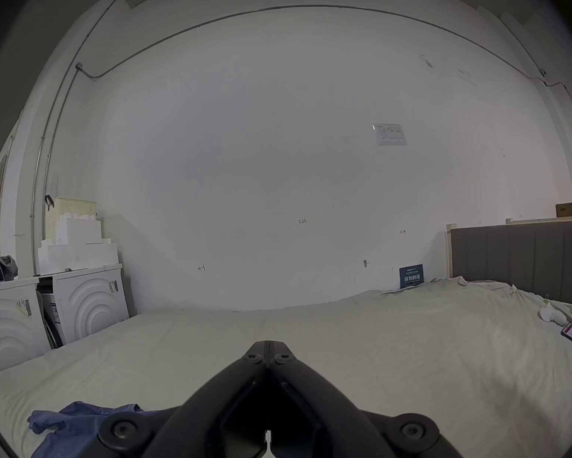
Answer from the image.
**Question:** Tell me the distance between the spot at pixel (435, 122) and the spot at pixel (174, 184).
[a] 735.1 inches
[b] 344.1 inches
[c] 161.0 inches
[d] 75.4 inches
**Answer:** d

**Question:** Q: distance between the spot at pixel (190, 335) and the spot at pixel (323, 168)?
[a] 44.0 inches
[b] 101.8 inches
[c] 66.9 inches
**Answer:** a

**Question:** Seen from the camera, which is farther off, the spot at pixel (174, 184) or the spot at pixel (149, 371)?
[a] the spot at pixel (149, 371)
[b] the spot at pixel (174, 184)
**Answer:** b

